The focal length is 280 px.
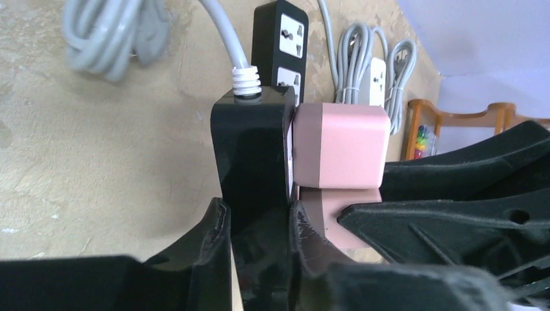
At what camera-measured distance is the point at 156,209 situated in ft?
0.72

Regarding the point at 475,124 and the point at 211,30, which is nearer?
the point at 211,30

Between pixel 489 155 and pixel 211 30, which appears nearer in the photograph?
pixel 489 155

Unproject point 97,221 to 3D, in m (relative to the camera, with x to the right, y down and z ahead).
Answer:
(-0.126, 0.044, 0.191)

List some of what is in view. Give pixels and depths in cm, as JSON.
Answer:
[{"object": "black socket strip", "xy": [253, 156], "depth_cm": 11.7}]

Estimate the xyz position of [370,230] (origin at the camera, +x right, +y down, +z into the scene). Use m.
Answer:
(0.048, 0.038, 0.147)

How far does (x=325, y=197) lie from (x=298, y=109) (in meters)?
0.05

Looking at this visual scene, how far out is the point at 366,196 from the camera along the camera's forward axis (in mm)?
146

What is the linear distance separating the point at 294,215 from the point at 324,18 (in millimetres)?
313

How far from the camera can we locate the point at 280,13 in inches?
10.14

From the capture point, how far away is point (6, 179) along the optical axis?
15.6 centimetres

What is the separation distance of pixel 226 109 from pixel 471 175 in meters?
0.15

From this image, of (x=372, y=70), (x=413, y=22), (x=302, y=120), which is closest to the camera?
(x=302, y=120)

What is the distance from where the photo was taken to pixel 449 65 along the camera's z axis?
709 mm

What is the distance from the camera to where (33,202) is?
0.17m

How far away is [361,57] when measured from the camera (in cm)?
35.8

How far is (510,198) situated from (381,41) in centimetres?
41.0

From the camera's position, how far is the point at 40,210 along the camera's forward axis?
16.8 centimetres
